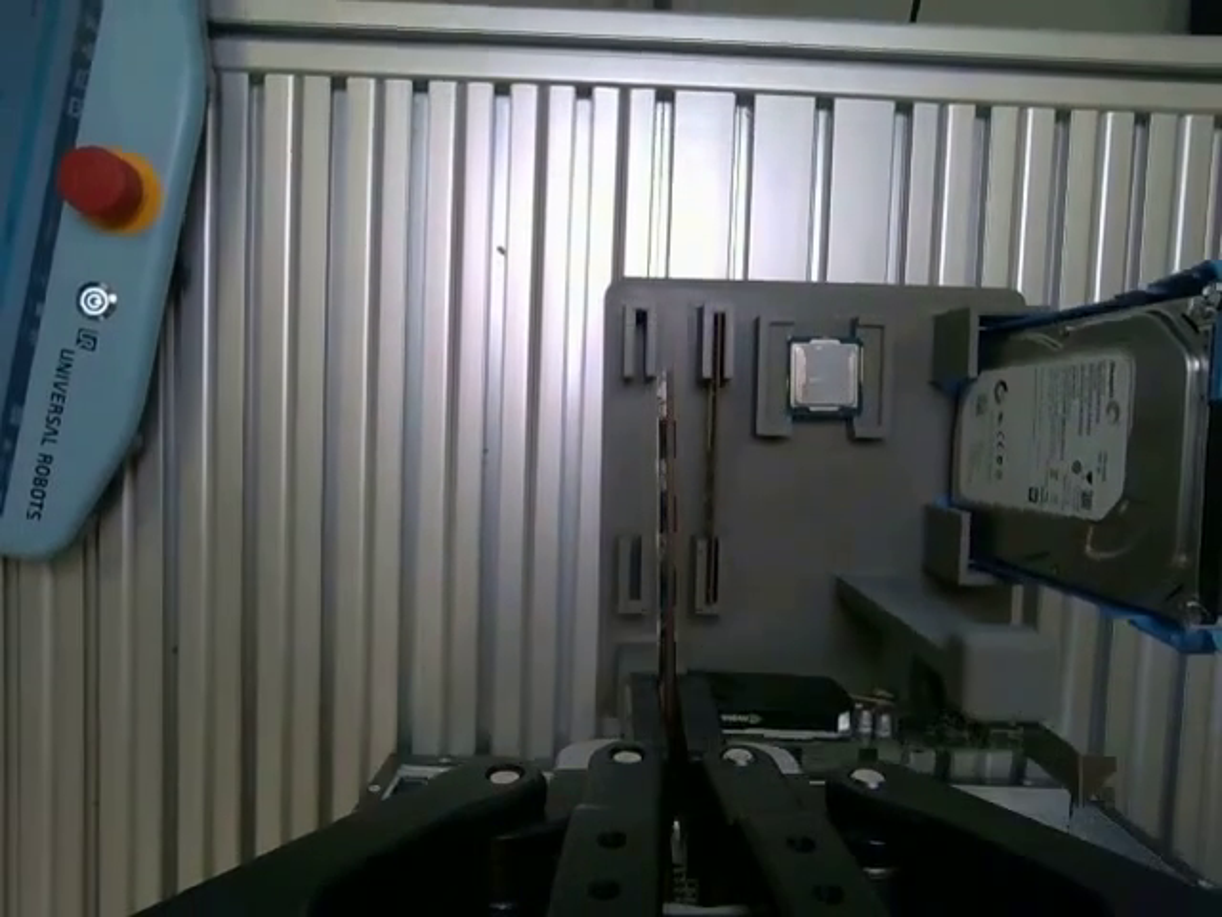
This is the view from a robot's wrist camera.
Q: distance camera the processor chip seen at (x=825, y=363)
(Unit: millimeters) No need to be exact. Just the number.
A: 352
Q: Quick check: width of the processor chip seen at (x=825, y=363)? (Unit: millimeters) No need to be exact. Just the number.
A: 33
